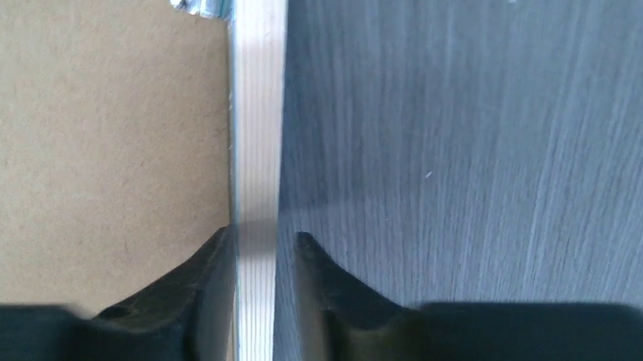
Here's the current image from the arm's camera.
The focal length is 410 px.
**how far sideways is the metal clip at pixel (202, 0) from the tool tip**
1.8cm to the left.

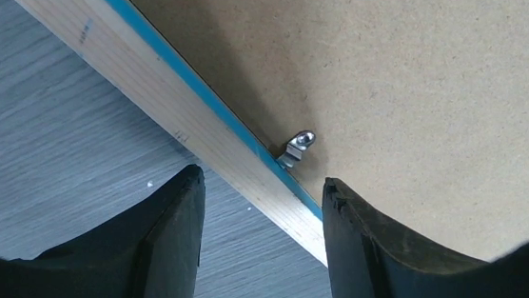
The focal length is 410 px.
**how far sideways is the metal clip at pixel (303, 139) from the tool tip**
1.5cm to the right.

